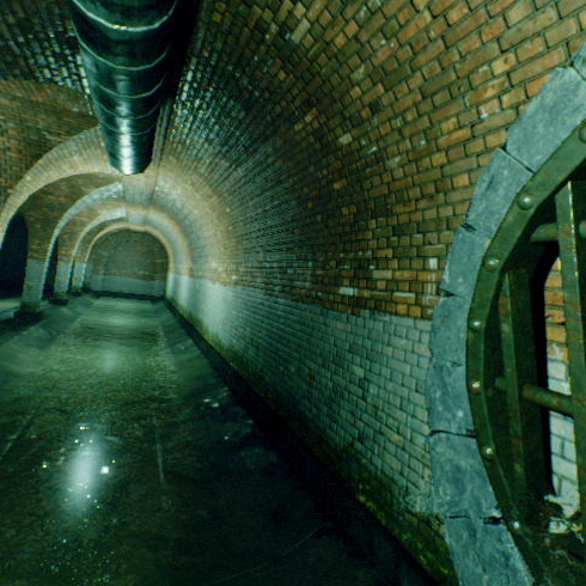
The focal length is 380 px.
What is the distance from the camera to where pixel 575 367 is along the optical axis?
1.46m

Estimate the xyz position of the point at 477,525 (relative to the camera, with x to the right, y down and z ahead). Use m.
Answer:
(0.94, 1.17, 2.01)

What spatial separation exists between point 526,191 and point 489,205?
1.81 feet

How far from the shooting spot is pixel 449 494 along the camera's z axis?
2196 millimetres

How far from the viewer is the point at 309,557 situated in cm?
329

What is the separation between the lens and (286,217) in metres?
5.41

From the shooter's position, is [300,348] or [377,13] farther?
[300,348]

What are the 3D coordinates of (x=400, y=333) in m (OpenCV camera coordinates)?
(0.88, 0.32, 3.14)

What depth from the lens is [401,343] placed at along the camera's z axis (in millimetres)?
3114

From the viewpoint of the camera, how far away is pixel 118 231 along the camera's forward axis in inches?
998

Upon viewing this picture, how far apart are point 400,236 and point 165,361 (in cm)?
843

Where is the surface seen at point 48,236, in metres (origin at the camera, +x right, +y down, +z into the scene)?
(-7.47, -1.80, 11.96)

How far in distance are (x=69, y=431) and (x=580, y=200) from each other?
6673mm

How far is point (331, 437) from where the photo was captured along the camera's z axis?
13.2 feet

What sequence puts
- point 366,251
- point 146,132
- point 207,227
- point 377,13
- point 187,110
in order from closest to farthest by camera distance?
point 377,13 → point 366,251 → point 146,132 → point 187,110 → point 207,227

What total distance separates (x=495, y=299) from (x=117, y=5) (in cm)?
247

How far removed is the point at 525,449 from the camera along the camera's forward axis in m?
1.78

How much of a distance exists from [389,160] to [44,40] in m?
3.77

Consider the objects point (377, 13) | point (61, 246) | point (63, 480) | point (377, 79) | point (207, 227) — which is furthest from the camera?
point (61, 246)

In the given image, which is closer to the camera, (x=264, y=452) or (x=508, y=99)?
(x=508, y=99)

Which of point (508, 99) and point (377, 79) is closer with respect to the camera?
point (508, 99)

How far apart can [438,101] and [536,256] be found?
1.32 meters

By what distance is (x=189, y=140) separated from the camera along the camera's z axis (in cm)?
649
